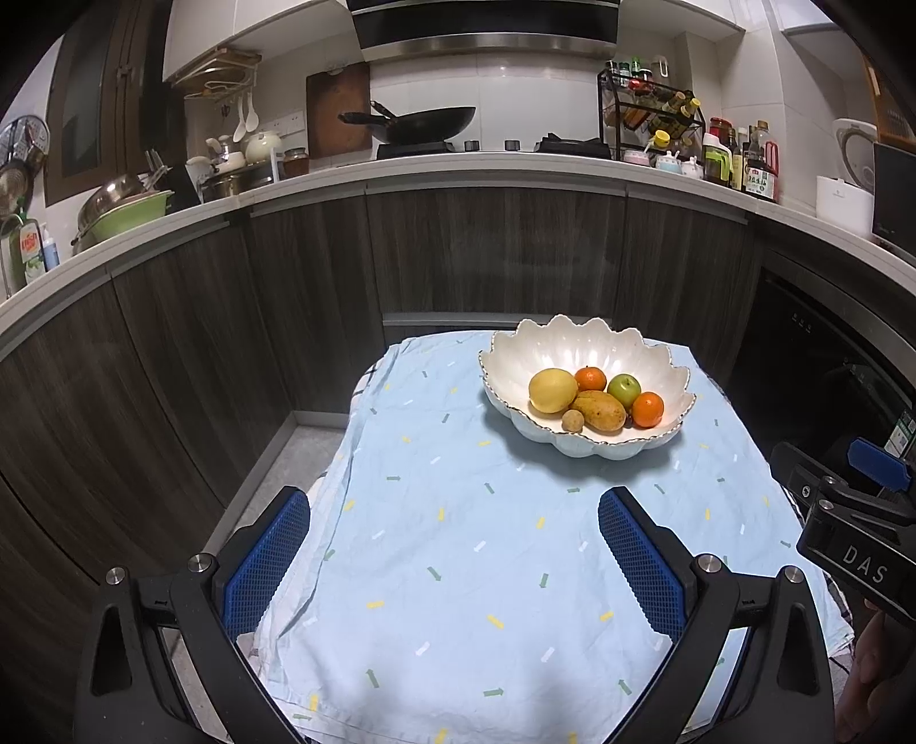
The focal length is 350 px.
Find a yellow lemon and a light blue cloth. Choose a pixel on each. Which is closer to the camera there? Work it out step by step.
Yellow lemon: pixel (553, 391), depth ≈ 41.3 cm
Light blue cloth: pixel (459, 573), depth ≈ 27.6 cm
Comparison: 27.6 < 41.3
Answer: light blue cloth
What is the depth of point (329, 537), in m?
0.302
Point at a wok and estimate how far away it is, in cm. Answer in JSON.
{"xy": [423, 124], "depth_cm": 74.6}
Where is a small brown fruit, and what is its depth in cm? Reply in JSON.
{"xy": [572, 422], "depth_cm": 40.2}
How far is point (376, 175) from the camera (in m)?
0.651
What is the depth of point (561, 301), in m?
0.796
